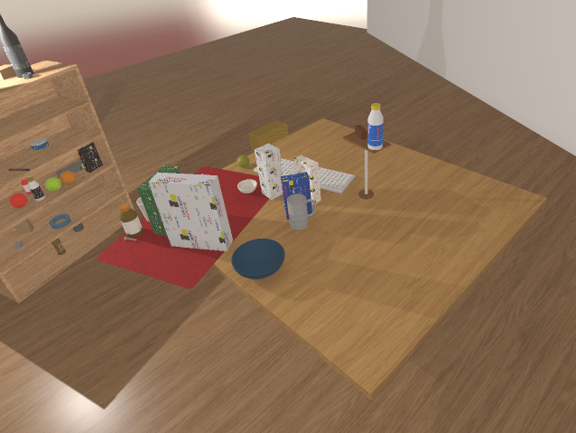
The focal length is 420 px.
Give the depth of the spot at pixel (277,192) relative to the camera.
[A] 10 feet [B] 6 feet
B
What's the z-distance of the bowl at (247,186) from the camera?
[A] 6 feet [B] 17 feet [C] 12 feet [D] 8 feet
A
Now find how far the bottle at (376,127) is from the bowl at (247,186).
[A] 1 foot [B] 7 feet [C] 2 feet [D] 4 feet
C
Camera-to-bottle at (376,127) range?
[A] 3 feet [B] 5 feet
B
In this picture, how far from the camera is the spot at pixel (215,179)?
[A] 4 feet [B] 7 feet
A
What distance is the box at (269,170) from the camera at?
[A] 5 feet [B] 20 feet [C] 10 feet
A
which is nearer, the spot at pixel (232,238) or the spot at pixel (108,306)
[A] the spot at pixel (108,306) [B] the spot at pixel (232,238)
B
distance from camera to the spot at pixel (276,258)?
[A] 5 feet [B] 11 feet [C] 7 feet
A
